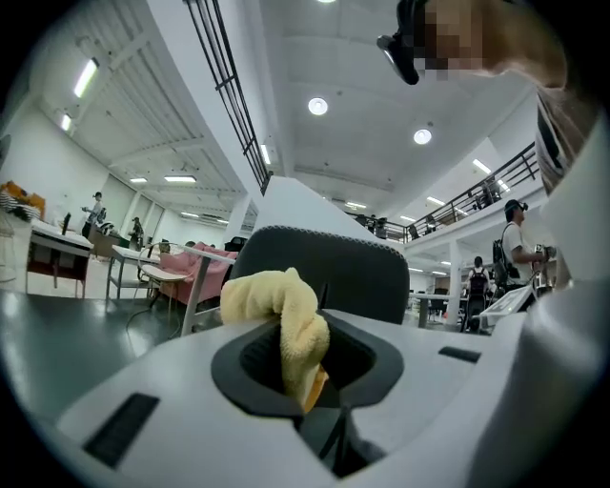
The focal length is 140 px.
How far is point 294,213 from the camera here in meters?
4.125

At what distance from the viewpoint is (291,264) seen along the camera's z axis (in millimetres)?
253

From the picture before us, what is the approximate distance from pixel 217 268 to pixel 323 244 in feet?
5.373

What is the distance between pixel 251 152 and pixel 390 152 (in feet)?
17.017

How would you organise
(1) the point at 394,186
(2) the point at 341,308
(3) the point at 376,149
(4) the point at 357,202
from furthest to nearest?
(4) the point at 357,202 → (1) the point at 394,186 → (3) the point at 376,149 → (2) the point at 341,308

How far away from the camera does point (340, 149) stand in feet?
17.681

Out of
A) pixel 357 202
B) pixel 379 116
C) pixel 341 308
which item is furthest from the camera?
pixel 357 202

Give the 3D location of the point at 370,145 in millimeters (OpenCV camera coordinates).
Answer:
(2610, -3804, 4726)

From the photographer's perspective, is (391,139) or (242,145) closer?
(242,145)

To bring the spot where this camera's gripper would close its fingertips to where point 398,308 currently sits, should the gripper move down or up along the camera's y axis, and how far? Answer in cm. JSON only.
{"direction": "down", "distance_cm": 7.6}

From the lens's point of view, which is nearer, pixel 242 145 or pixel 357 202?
pixel 242 145

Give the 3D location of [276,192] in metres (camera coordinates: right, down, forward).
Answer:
(-0.849, -1.594, 4.386)

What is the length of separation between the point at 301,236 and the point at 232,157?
2865mm

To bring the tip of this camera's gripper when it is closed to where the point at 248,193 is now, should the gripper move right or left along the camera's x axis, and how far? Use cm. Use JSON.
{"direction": "left", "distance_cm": 136.5}

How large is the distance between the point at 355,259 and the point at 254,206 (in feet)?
13.616

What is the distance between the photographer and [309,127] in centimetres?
467.3

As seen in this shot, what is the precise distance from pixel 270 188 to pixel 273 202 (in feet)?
1.919

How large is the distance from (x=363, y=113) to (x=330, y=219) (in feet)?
12.273

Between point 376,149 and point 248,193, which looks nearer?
point 248,193

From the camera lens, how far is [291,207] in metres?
4.200

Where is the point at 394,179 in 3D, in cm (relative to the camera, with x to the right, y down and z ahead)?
(439.5, -304.6, 601.0)

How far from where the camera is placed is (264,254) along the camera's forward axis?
255mm

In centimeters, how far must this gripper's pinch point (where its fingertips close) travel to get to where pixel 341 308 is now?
15.9

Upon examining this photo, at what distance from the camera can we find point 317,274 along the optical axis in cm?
24.9

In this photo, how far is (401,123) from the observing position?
3.345 m

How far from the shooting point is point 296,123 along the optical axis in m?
4.586

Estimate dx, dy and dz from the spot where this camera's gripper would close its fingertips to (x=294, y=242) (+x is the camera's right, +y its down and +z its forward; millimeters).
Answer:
(-23, -53, 144)
